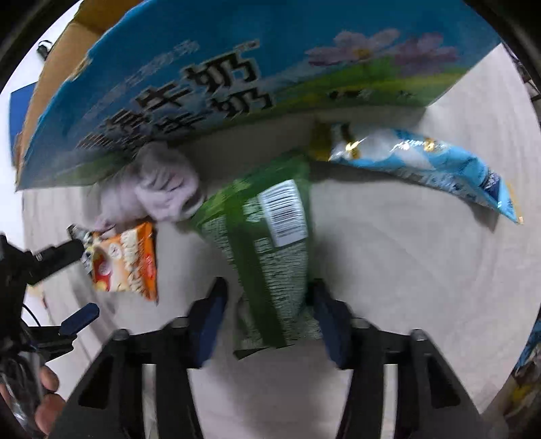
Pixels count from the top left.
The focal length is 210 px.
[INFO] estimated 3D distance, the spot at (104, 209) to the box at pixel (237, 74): 0.160 meters
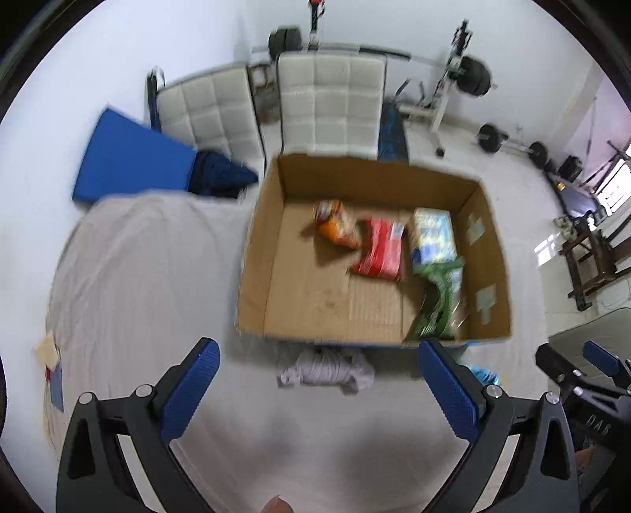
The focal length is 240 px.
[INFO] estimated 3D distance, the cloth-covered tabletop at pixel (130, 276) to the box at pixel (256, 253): 0.219 meters
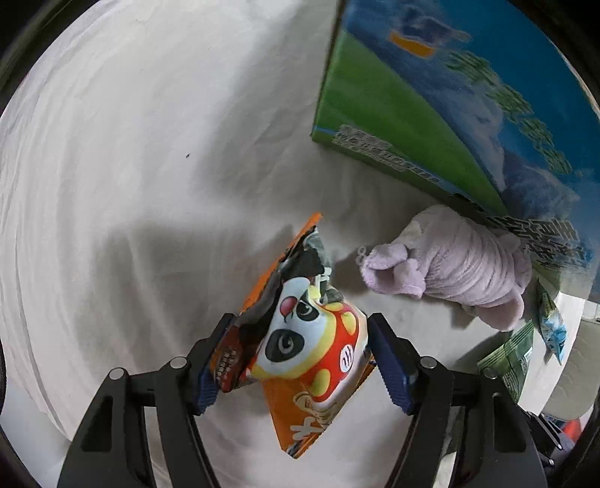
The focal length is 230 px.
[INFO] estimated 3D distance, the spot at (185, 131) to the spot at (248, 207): 0.153 meters
